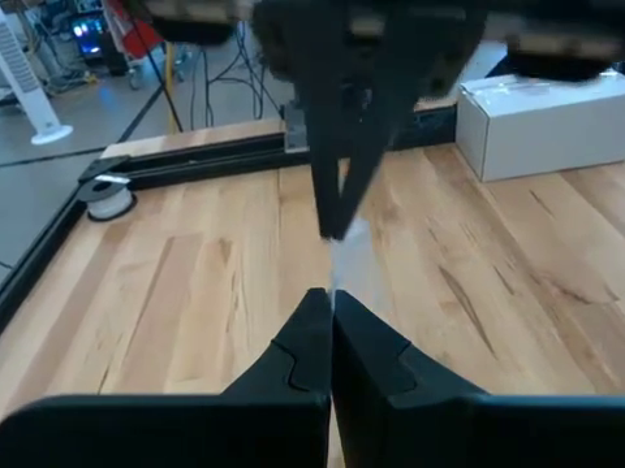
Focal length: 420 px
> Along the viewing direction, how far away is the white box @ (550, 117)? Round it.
Approximately 0.44 m.
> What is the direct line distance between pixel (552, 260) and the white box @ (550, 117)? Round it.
Approximately 0.16 m.
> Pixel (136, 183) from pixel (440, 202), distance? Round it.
Approximately 0.40 m.
